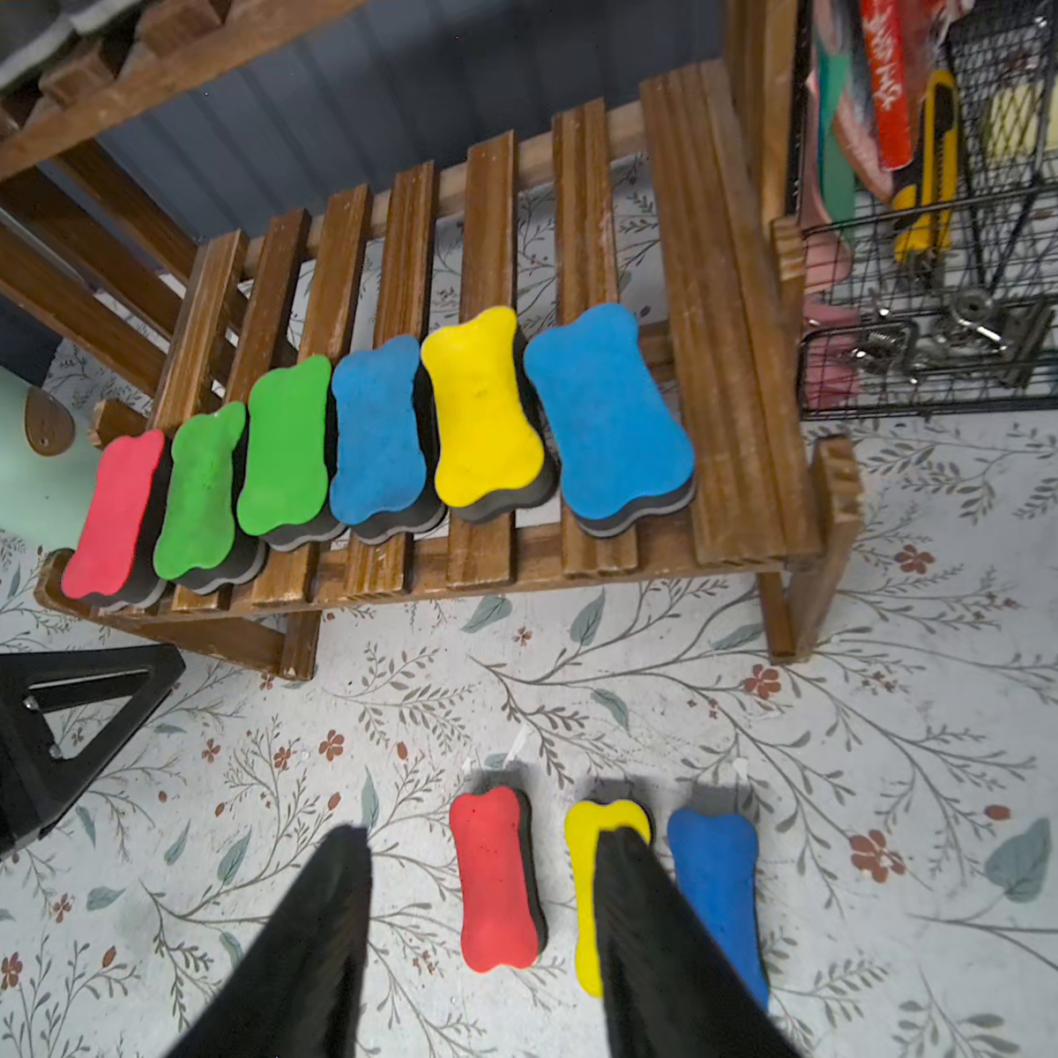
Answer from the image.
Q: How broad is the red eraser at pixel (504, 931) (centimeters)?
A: 3.6 cm
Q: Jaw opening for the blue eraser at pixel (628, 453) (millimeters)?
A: 34 mm
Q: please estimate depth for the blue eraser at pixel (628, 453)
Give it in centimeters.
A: 17.7 cm
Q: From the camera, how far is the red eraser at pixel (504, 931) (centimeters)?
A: 27.3 cm
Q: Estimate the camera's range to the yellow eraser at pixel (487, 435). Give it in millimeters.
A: 200 mm
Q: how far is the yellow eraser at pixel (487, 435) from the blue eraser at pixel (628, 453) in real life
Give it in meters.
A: 0.048 m
